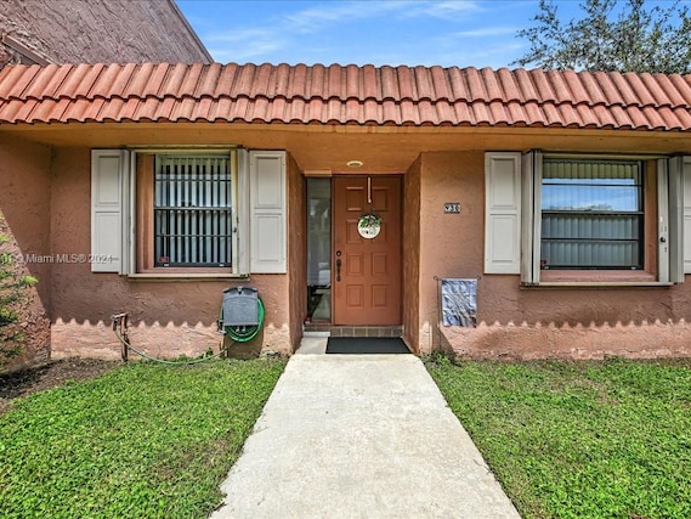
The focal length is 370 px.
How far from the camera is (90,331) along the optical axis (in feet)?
14.5

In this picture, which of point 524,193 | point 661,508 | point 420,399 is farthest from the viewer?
point 524,193

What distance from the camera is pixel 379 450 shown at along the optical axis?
2537mm

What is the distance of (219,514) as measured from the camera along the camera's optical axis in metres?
1.93

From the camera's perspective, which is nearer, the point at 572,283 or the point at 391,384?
the point at 391,384

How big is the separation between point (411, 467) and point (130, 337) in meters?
3.67

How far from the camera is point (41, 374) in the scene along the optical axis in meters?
3.96

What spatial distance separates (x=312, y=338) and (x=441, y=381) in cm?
227

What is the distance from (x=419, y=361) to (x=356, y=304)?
1.80 m

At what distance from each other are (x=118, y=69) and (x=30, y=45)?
1166mm

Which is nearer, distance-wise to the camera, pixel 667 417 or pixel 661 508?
pixel 661 508

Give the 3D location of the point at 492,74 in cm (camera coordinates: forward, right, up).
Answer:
(398, 158, 198)

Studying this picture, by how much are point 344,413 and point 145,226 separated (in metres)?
3.29

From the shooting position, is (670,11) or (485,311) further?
(670,11)

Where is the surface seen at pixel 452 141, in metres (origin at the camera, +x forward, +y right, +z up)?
(4.11, 1.18, 1.31)

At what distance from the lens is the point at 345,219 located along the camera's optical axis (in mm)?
5965

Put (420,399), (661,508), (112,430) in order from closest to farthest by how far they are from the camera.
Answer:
(661,508), (112,430), (420,399)

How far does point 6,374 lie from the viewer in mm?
3833

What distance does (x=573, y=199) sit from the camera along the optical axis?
181 inches

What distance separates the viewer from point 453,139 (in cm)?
403

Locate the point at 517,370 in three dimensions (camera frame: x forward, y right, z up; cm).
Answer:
(409, 190, -122)

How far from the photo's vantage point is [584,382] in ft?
12.3

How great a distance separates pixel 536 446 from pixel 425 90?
3270 mm
